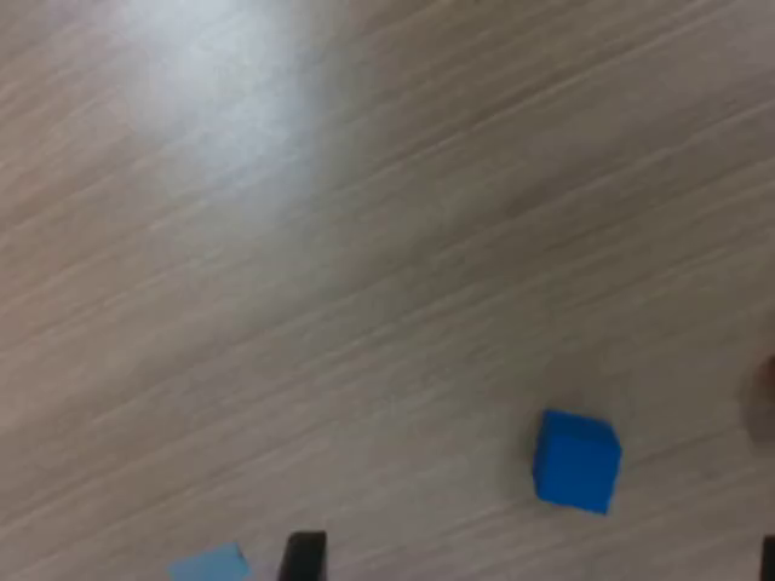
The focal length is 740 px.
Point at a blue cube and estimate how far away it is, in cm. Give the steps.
Position in the image: (577, 460)
Edges: (567, 505), (586, 417)
Span in pixels = sqrt((586 - 567)**2 + (505 - 417)**2) = 90 px
Actual span ~ 3.4 cm
Depth = focal length * actual span / span in pixels = 740 * 3.4 / 90 = 28.0 cm
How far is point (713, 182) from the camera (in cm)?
26.6
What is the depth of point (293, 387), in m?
0.29
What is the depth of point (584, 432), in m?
0.27
